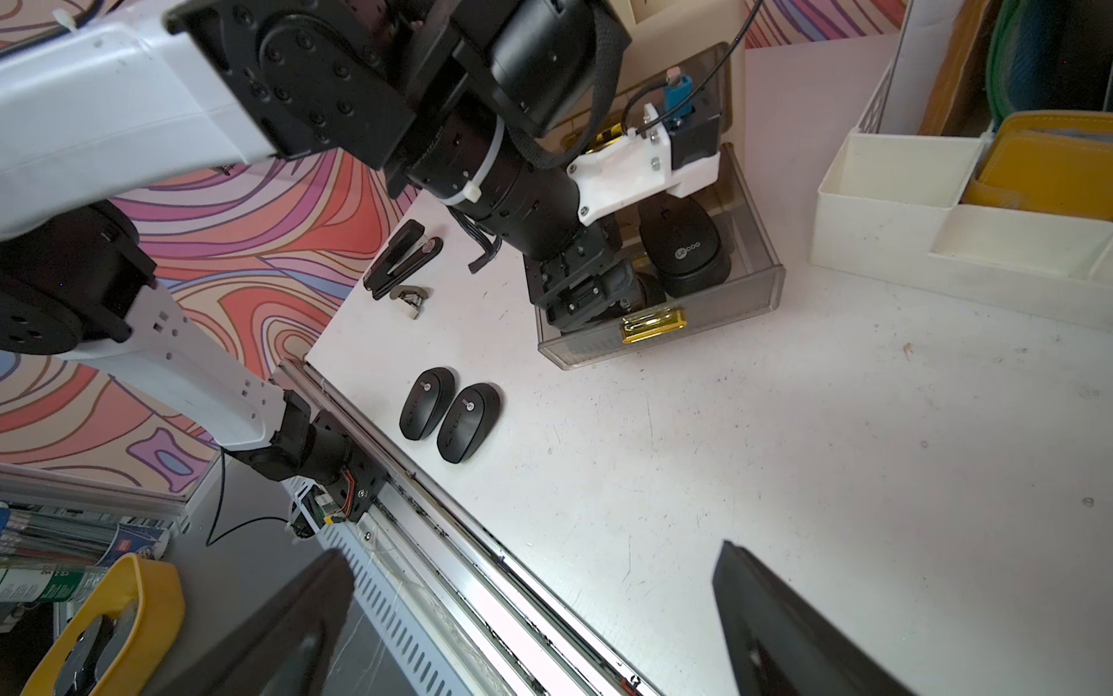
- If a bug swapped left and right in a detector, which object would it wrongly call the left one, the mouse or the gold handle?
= the gold handle
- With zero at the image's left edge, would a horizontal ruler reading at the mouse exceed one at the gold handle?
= no
